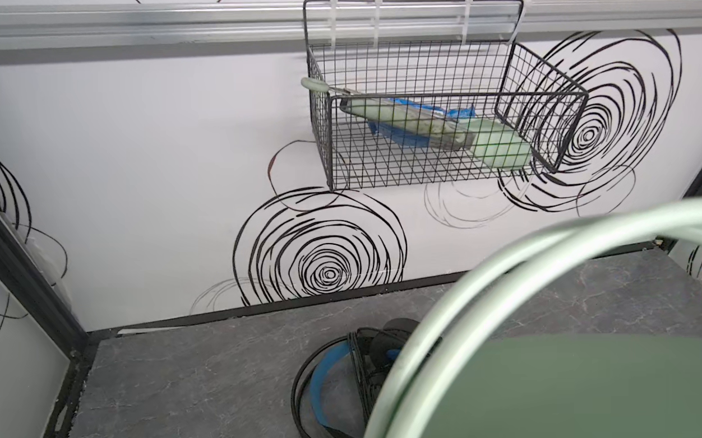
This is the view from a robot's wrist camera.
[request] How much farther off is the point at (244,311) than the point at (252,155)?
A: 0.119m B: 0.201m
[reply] A
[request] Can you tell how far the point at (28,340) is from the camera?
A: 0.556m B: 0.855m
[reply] A
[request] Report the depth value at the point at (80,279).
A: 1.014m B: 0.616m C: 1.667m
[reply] B
